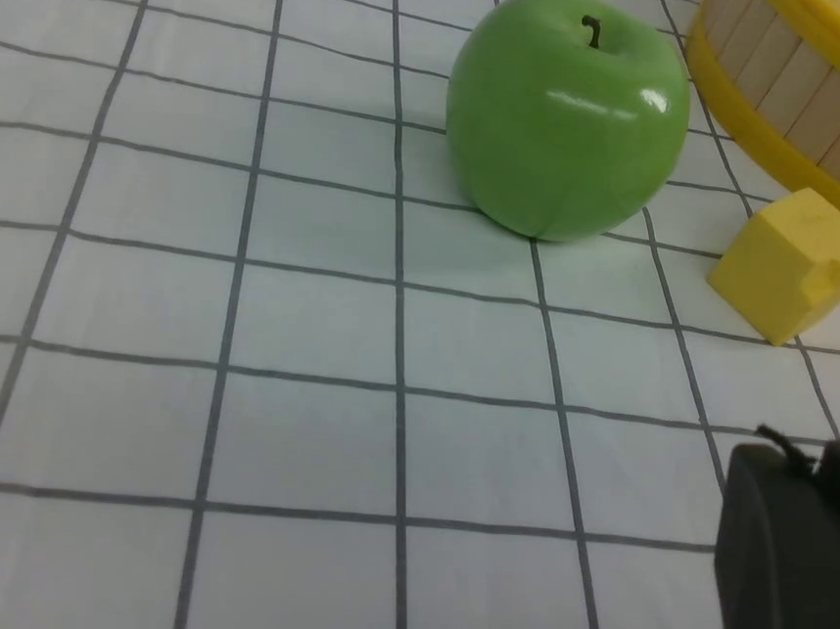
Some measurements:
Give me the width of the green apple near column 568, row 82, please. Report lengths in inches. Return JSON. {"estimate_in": 3.1}
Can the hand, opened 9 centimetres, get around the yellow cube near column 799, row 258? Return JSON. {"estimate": true}
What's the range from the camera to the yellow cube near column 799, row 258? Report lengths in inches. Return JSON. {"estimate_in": 11.3}
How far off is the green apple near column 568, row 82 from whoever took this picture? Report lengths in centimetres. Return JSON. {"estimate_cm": 26.2}
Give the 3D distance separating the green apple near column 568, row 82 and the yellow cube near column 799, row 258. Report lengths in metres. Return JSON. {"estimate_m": 0.096}
